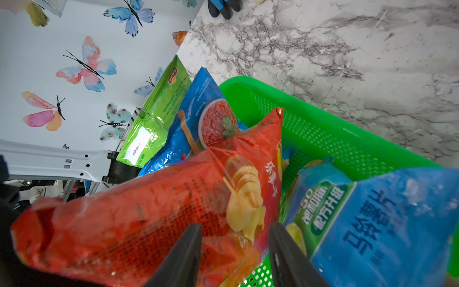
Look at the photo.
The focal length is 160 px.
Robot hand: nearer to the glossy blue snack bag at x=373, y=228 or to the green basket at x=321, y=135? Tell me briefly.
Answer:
The glossy blue snack bag, it's closer.
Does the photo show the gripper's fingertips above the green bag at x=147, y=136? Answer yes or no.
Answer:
No.
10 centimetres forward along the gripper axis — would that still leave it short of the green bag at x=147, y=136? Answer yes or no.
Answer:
Yes
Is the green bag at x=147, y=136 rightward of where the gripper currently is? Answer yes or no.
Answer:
No
